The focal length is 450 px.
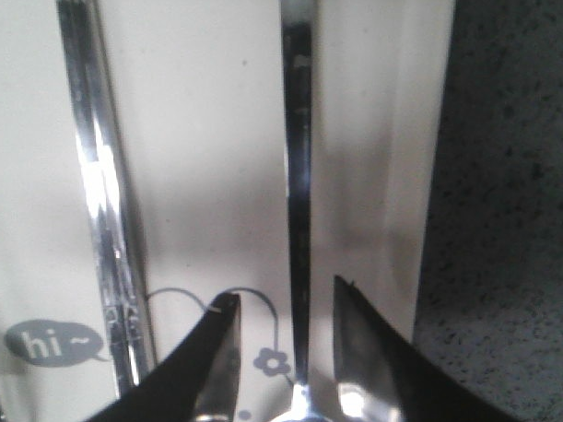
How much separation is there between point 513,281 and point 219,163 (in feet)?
0.321

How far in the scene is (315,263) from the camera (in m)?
0.140

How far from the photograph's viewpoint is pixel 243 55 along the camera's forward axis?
4.73 inches

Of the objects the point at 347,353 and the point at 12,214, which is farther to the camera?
the point at 12,214

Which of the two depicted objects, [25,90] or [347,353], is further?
[25,90]

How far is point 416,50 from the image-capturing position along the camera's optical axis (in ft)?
0.390

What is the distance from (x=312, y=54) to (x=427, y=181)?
0.162 feet

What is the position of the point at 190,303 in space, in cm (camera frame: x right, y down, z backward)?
(-2.9, 2.9, -14.5)

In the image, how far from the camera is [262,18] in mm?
117

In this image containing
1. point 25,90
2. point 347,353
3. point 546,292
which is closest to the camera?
point 347,353

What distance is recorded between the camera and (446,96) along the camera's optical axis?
0.125 meters

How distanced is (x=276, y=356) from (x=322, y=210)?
5.2cm

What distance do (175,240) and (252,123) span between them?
0.140ft

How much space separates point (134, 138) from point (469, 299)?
11.3cm

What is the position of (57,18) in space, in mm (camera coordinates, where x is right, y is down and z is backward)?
(-58, -50, -117)

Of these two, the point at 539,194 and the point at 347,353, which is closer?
the point at 347,353

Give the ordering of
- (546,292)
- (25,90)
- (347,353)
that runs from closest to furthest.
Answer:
(347,353) < (25,90) < (546,292)

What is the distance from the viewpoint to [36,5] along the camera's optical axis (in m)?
0.116

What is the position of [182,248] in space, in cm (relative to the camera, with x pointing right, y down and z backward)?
(-3.0, 1.1, -13.9)

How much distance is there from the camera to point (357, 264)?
14.0cm

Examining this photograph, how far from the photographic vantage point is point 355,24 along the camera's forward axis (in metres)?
0.117

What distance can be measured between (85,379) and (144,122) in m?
0.090

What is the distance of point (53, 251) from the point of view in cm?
13.9
